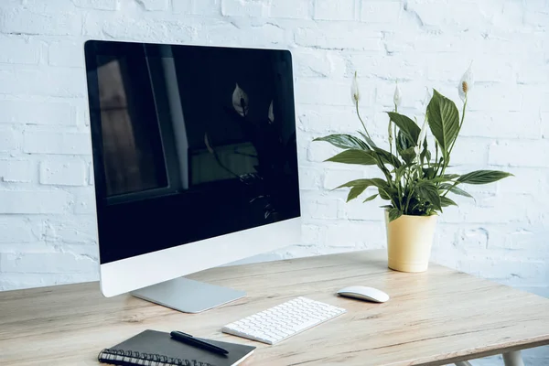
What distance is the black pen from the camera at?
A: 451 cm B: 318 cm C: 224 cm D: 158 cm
D
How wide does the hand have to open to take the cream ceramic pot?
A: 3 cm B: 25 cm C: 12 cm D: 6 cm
C
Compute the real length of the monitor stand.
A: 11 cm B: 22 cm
B
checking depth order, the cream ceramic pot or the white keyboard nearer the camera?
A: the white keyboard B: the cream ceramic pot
A
